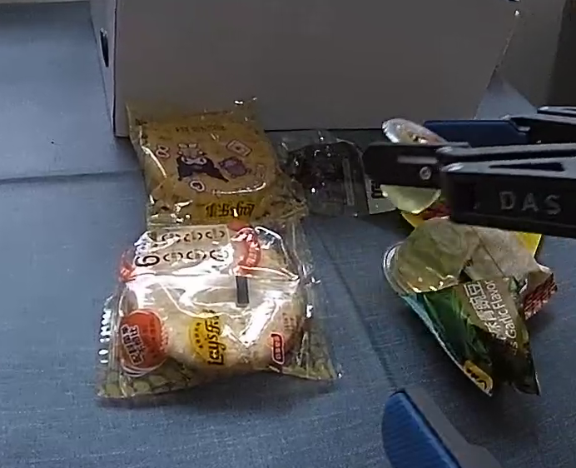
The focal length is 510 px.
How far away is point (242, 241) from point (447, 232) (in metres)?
0.113

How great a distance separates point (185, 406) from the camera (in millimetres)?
187

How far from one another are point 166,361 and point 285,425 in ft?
0.175

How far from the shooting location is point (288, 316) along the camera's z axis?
8.28 inches

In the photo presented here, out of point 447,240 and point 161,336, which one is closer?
point 161,336

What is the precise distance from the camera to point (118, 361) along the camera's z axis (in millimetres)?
187

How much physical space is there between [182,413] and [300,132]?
212mm

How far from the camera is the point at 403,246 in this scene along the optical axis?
26.9 cm

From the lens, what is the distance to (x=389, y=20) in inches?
11.87

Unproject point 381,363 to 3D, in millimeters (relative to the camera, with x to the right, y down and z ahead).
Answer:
(44, 57, 224)

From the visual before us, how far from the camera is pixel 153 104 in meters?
0.286

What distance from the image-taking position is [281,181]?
27.7 cm

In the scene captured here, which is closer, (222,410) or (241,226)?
(222,410)

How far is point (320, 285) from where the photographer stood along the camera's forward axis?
0.816 ft

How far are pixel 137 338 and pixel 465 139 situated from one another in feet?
0.593

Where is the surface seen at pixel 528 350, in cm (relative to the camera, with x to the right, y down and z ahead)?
(11.1, 5.0, 21.0)

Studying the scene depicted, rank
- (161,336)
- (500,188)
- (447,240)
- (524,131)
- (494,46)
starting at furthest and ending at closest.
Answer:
(494,46) → (447,240) → (524,131) → (161,336) → (500,188)

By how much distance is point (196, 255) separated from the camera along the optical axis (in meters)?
0.217

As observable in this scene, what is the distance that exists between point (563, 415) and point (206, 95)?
0.269 meters

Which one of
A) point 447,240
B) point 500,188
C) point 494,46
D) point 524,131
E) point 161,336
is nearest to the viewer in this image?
point 500,188

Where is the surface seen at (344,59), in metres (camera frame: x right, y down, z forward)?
(0.039, -0.110, 0.312)

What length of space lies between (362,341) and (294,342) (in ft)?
0.127
